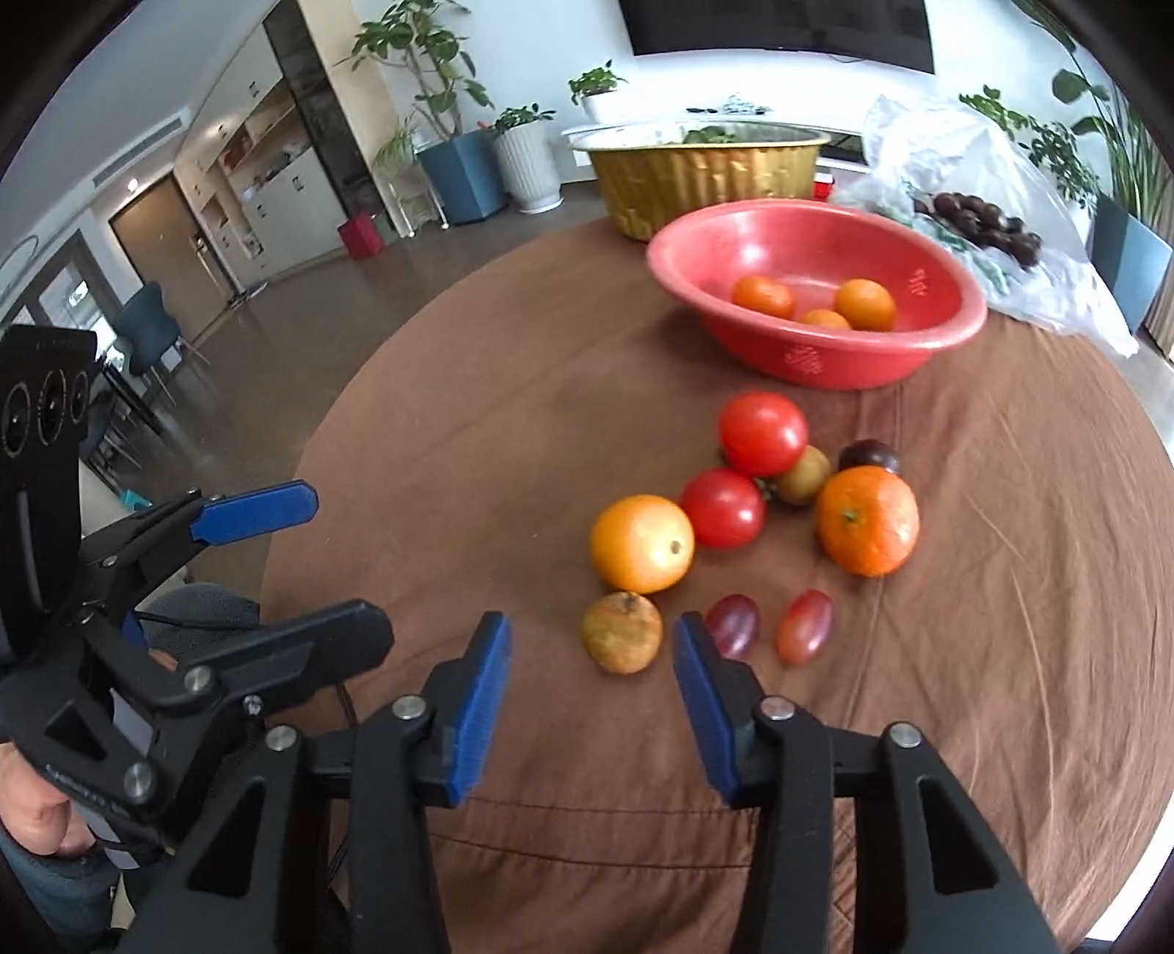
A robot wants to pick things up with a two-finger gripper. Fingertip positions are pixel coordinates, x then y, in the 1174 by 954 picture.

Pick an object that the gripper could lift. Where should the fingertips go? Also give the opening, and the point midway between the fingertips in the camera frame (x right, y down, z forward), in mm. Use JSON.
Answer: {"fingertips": [[790, 484], [925, 597]], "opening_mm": 72, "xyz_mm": [102, 11, 149]}

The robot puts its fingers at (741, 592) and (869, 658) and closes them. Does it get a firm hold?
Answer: Yes

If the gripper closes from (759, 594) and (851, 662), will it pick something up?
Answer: Yes

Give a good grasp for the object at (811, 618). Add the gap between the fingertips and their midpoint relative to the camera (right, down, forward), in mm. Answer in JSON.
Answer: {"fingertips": [[759, 602], [846, 661]], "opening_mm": 39, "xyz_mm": [75, 43, 141]}

